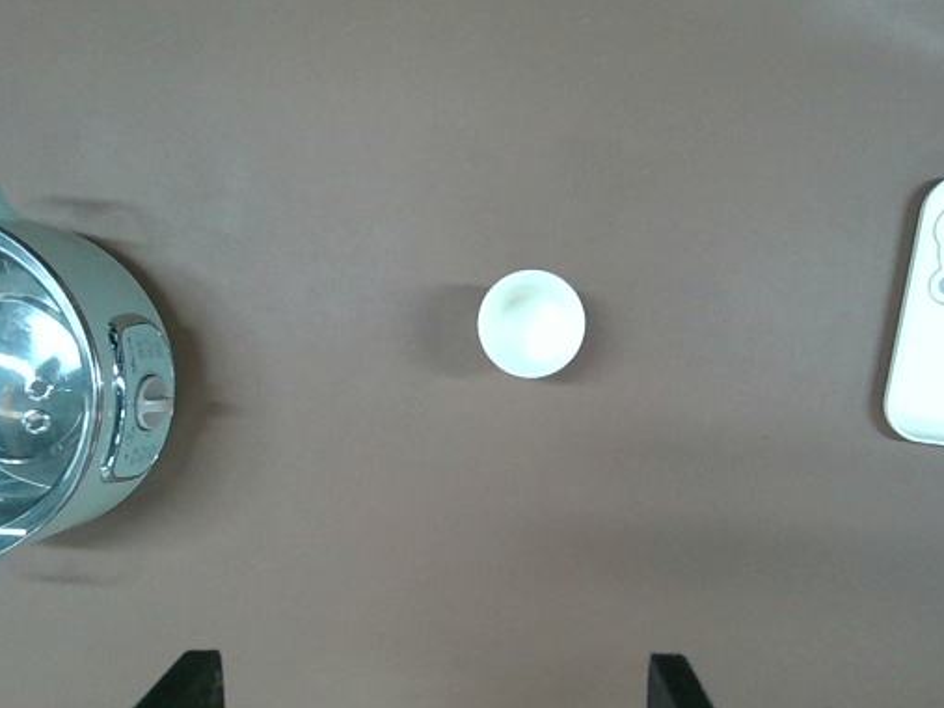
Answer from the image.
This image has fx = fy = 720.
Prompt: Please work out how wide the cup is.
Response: My estimate is 77 millimeters.

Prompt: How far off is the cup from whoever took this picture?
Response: I'd say 539 millimeters.

